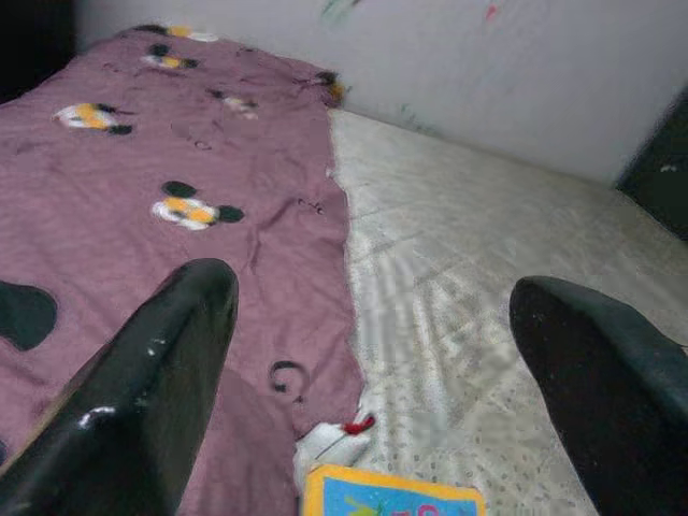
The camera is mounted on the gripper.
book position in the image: column 391, row 499
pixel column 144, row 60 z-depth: 108 cm
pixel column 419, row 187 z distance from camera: 107 cm
